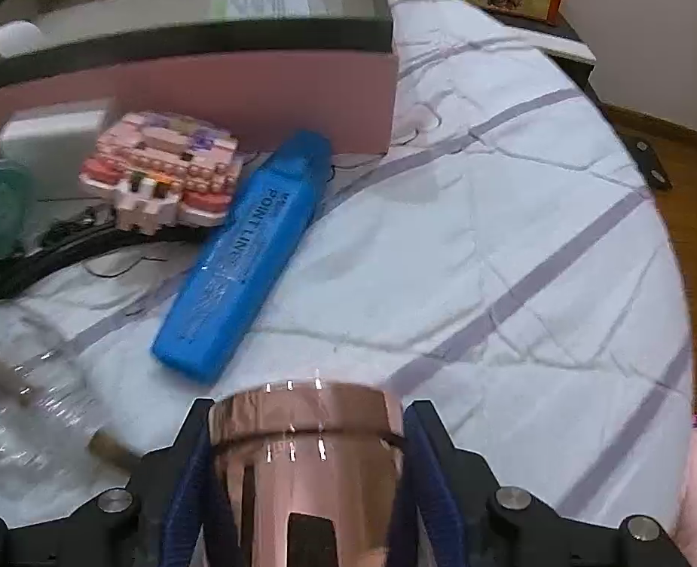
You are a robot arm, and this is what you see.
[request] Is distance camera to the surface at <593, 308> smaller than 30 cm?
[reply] Yep
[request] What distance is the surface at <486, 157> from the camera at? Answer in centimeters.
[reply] 18 cm
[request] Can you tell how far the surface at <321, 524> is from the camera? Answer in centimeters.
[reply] 8 cm
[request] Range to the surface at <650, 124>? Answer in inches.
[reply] 56 in
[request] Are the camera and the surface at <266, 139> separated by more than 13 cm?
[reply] Yep
